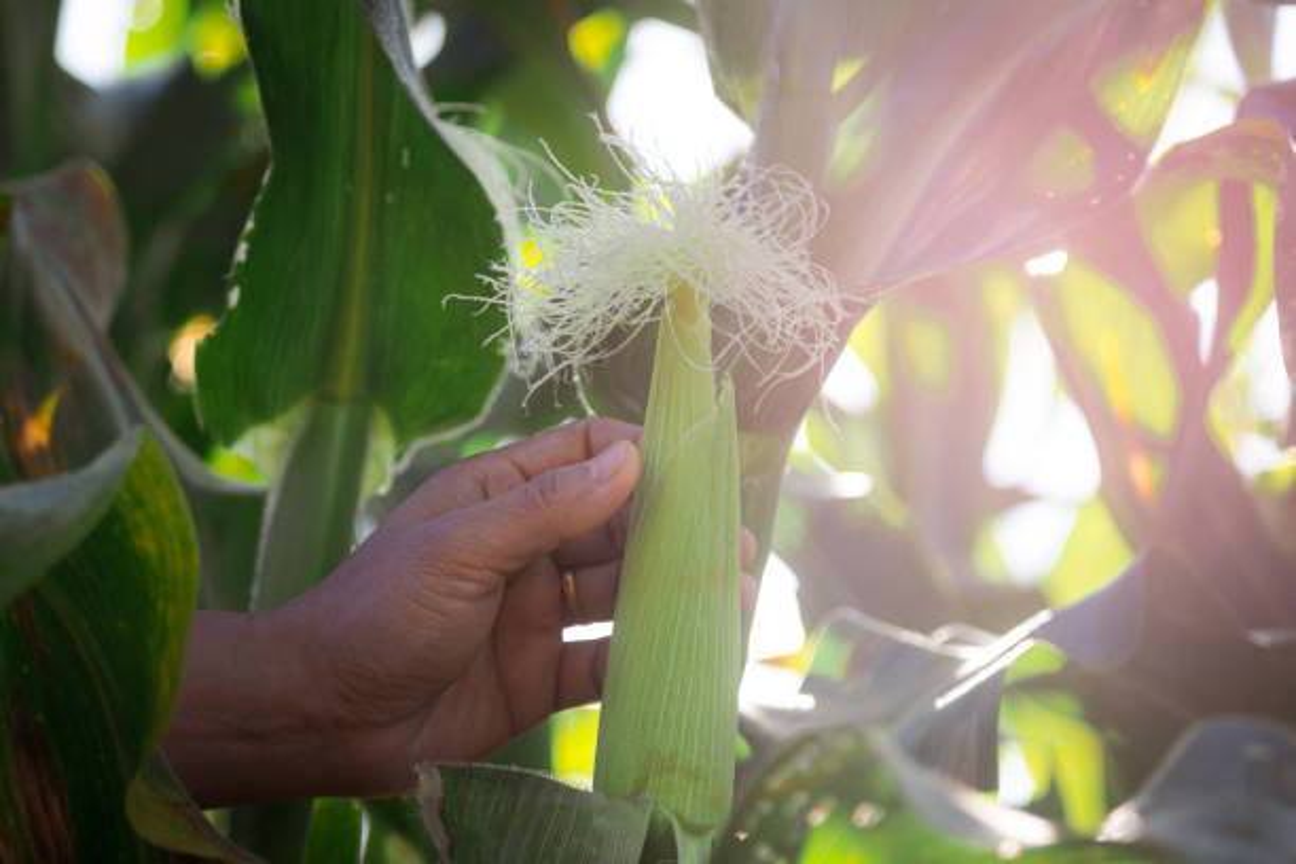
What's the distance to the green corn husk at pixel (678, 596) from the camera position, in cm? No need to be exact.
65 centimetres.
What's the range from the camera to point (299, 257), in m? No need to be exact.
0.86 metres.
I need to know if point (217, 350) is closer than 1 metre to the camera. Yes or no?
Yes.
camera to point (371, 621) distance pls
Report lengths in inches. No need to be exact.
29 inches.
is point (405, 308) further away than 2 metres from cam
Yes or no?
No.
